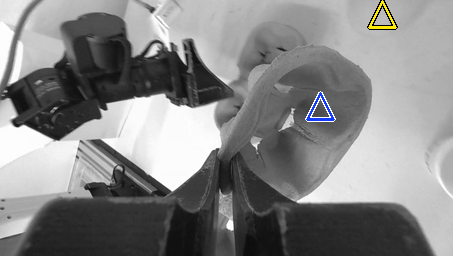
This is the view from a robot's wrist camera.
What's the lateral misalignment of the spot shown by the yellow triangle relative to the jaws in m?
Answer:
right: 0.252 m
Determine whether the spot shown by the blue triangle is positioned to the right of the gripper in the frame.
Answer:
yes
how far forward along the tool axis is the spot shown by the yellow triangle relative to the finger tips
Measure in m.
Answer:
0.296 m
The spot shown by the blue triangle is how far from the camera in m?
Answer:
0.164 m
